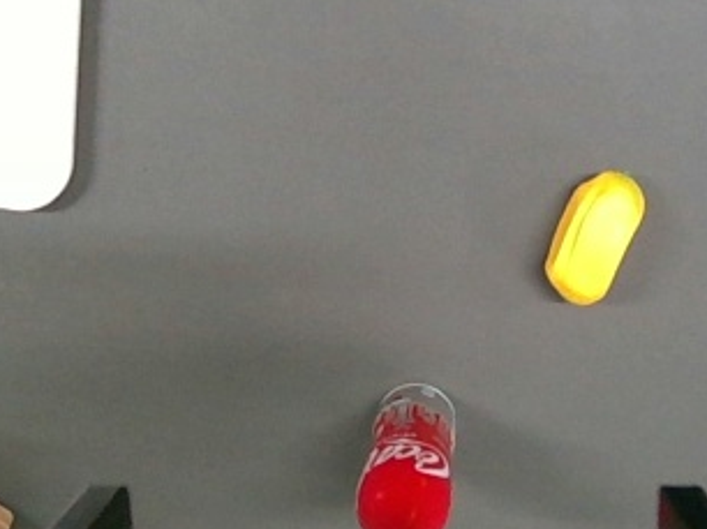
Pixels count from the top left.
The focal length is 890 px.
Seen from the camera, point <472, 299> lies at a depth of 0.576 m.
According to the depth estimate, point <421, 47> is 0.540 m from the camera.
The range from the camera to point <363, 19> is 0.540 m.
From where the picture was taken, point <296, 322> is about 0.593 m away.
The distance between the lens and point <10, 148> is 0.584 m.
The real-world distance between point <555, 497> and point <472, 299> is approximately 0.150 m.
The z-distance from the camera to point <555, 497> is 0.603 m.
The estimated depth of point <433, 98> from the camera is 0.547 m.
